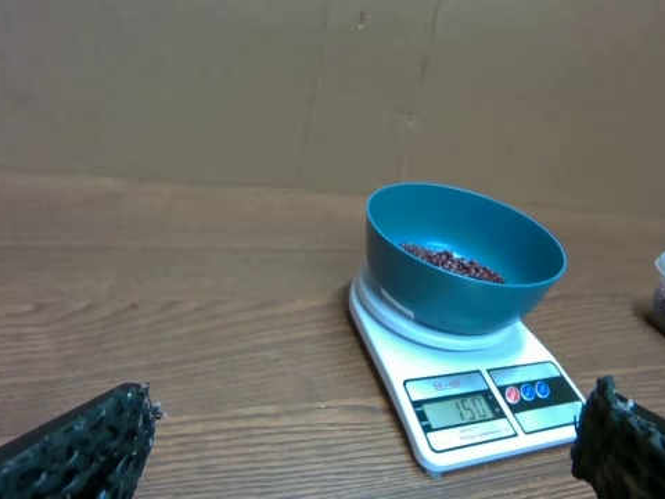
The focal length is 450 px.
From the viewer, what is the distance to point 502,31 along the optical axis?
1.954 feet

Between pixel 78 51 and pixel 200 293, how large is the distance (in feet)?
1.015

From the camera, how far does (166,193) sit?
22.11 inches

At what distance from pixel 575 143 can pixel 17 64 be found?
0.766 metres

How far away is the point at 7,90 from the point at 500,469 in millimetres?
595

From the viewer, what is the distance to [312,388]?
0.329m

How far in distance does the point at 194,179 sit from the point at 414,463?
45.3 centimetres

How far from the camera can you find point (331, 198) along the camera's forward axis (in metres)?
0.630

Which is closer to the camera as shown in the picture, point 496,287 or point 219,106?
point 496,287

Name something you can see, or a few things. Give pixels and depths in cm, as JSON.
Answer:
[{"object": "blue bowl", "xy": [455, 300], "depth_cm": 30.8}, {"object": "display", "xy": [467, 408], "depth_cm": 31.0}]

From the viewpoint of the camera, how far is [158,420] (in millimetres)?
289

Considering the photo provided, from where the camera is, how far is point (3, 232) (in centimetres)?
43.7

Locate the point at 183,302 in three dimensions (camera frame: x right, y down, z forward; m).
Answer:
(-0.124, 0.045, 0.390)

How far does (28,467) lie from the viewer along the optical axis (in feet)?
0.222

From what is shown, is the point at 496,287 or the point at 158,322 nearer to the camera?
the point at 496,287

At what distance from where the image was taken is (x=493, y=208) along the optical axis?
1.397 feet

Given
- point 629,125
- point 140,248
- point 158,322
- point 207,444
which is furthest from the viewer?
point 629,125

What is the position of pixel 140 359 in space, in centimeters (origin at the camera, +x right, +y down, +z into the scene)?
(-13.4, 7.8, 32.9)
